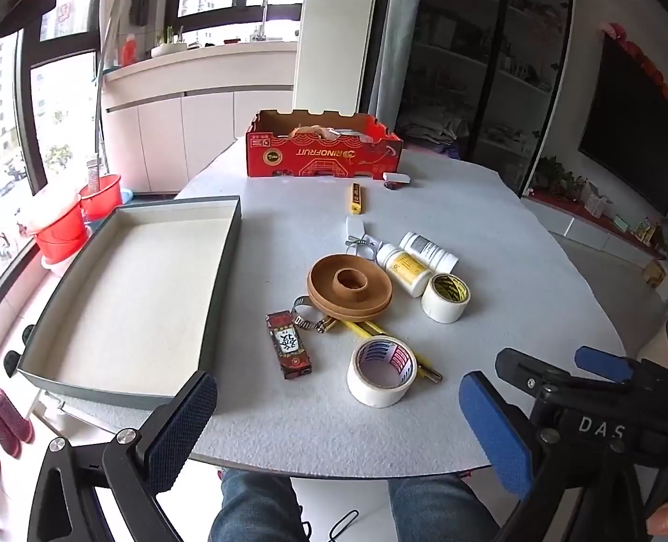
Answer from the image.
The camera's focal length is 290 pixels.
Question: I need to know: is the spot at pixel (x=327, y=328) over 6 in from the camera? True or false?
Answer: true

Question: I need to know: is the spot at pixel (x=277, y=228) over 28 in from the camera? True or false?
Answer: false

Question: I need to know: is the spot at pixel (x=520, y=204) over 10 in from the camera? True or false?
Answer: true

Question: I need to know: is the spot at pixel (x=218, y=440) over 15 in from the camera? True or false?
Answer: false

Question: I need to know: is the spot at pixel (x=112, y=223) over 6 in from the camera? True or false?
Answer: true

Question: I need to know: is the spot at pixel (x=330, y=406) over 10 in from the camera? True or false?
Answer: false

